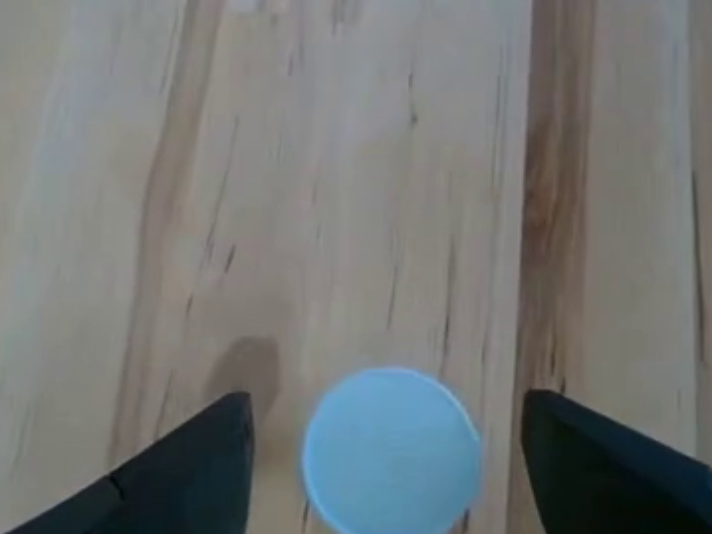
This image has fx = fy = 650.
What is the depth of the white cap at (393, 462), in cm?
9.3
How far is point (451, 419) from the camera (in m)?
0.093
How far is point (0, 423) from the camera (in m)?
0.152
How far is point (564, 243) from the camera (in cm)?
16.3
